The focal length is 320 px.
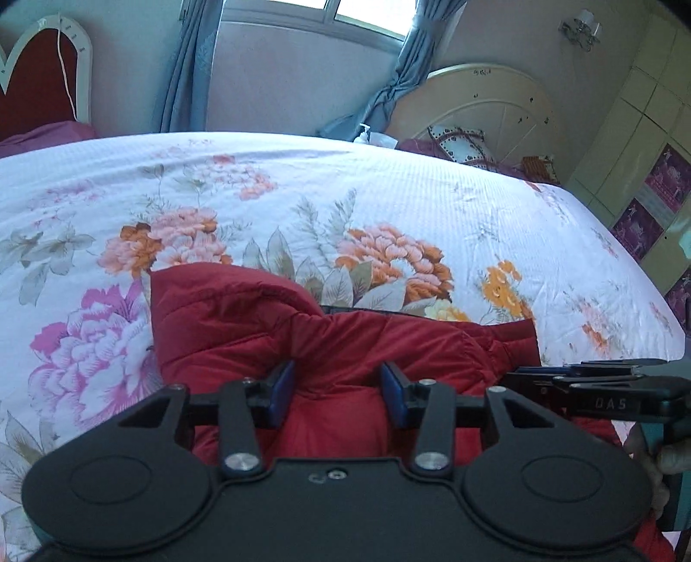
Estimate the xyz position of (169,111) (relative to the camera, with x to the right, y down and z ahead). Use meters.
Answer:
(-0.583, -0.633, 0.883)

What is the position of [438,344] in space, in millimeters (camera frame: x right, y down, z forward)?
(54, 27, 166)

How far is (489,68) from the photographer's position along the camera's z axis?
125.3cm

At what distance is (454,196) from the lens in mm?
494

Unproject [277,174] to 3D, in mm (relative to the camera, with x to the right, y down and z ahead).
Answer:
(-72, -144, 366)

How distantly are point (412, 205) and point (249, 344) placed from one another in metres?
0.339

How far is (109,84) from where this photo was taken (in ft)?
2.530

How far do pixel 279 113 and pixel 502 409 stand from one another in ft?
4.692

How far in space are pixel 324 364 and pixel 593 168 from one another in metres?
3.197

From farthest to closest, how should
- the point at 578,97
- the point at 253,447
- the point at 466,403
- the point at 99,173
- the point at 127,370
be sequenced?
the point at 578,97, the point at 99,173, the point at 127,370, the point at 466,403, the point at 253,447

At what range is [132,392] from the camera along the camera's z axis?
154 mm

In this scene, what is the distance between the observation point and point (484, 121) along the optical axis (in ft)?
4.951

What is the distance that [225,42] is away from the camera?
2.912ft

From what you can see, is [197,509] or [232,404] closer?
[197,509]

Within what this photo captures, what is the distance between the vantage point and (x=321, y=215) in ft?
1.092

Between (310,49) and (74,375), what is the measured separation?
1.379m

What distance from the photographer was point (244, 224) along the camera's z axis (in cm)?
28.5

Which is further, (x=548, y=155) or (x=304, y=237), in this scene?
(x=548, y=155)

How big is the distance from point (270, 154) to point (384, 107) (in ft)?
3.703

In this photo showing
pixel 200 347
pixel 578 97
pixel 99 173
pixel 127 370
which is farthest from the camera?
pixel 578 97

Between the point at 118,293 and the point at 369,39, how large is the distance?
4.734 feet

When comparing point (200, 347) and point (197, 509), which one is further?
point (200, 347)

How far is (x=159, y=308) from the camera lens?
0.144 meters
